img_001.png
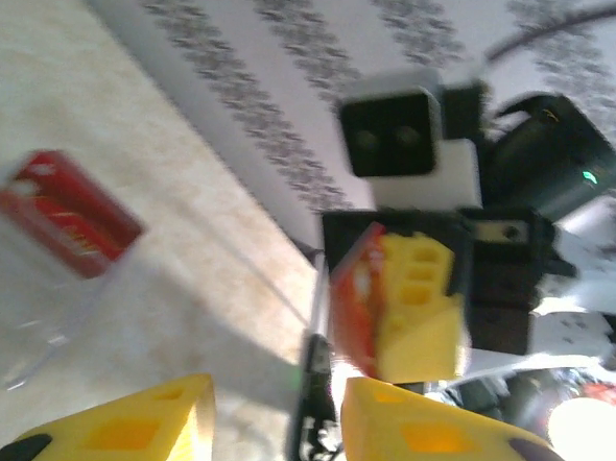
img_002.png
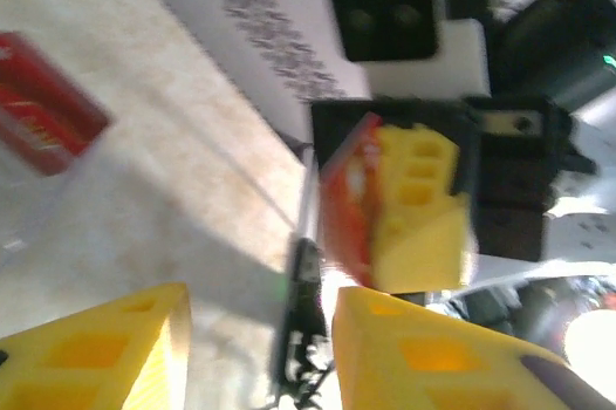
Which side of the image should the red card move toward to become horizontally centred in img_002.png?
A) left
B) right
B
